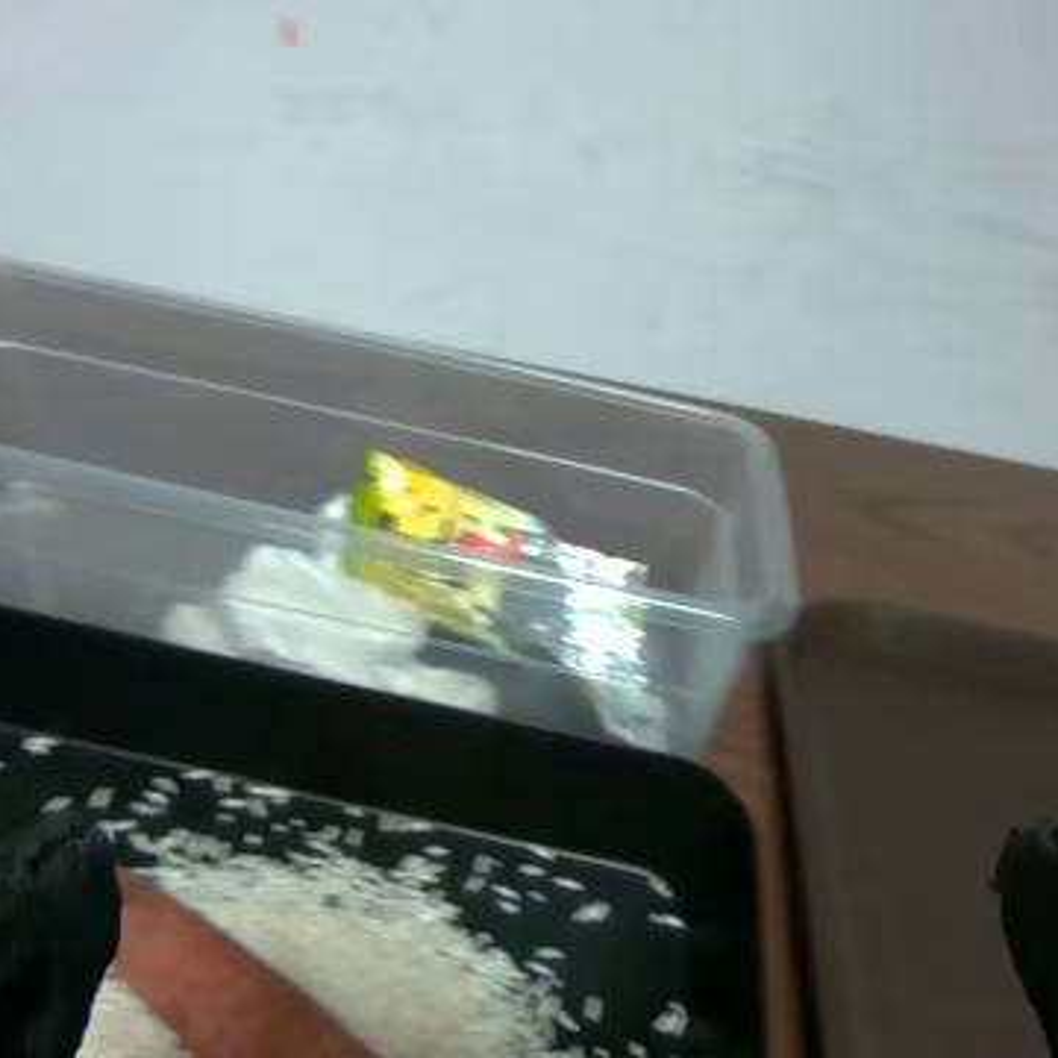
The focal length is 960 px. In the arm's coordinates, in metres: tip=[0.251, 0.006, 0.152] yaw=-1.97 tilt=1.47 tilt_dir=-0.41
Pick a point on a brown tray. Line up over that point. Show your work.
Brown tray: at (968, 733)
Going straight down, the gripper lands: below the image
Gap right in the image: about 0.195 m
Gap up in the image: about 0.217 m
Image right, in the arm's axes = (cos(yaw), sin(yaw)) = (cos(-1.97), sin(-1.97)) = (-0.389, -0.921)
Image up, in the arm's axes = (-sin(yaw), cos(yaw)) = (0.921, -0.389)
Move = gap right * image right + gap up * image up = 0.195 * (-0.389, -0.921) + 0.217 * (0.921, -0.389) = (0.124, -0.264) m
Goal = tip + move = (0.251, 0.006) + (0.124, -0.264) = (0.375, -0.258) m
Distance to move = sqrt(0.124^2 + (-0.264)^2) = 0.292 m
Lined up to begin with (within 0.02 m)? 0.292 >= 0.02, so no
